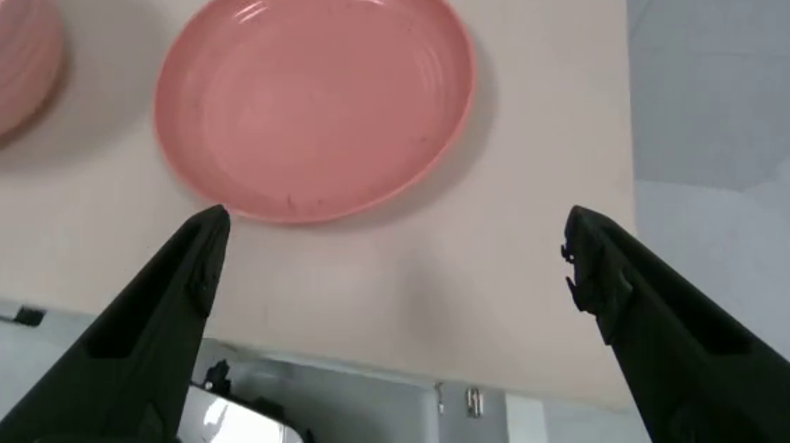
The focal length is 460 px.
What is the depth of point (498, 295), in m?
0.20
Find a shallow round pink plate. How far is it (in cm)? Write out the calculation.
Pixel: (317, 83)
Opposite edges: (156, 100), (470, 100)
Size in pixels = 470 - 156 = 314 px
True size ~ 16.7 cm
Distance = focal length * true size / size in pixels = 460 * 16.7 / 314 = 24.5 cm
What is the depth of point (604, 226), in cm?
10.7
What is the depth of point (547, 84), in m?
0.24
